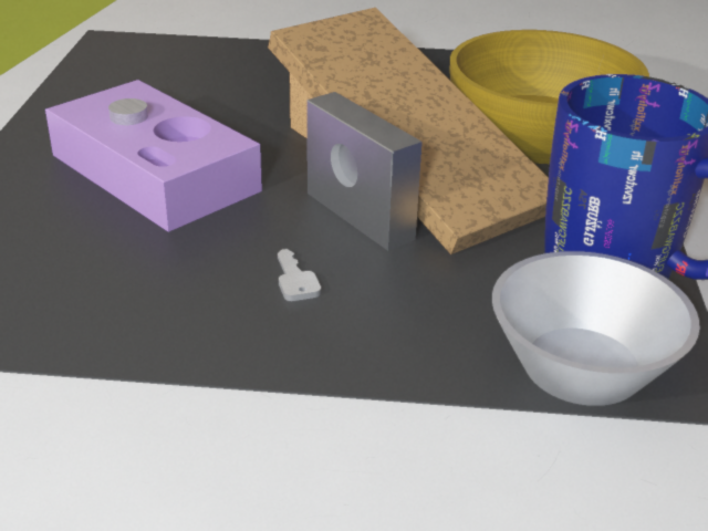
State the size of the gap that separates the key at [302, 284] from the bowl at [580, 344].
Around 9.5cm.
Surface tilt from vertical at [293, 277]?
Around 88°.
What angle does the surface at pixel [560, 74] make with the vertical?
Around 24°.
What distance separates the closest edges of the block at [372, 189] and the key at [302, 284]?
Around 4.6cm.
